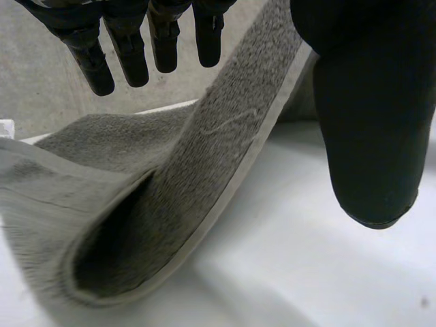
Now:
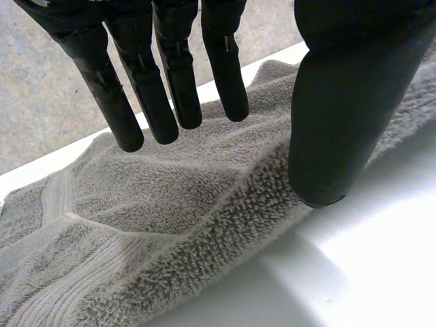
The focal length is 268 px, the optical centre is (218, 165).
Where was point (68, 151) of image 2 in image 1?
out of view
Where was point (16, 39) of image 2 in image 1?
out of view
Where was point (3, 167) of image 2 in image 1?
out of view
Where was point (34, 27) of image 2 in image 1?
out of view
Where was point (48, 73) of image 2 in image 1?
out of view
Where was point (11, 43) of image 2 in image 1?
out of view
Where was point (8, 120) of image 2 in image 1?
out of view
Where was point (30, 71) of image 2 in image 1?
out of view
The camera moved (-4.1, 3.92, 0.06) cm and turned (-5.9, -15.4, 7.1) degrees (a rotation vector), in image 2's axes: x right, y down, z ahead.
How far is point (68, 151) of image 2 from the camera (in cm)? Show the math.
Same point in image 1: out of view, so can't triangulate
Estimated depth ≈ 58.9 cm
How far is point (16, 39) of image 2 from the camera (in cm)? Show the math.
Same point in image 1: out of view, so can't triangulate
Estimated depth ≈ 53.1 cm
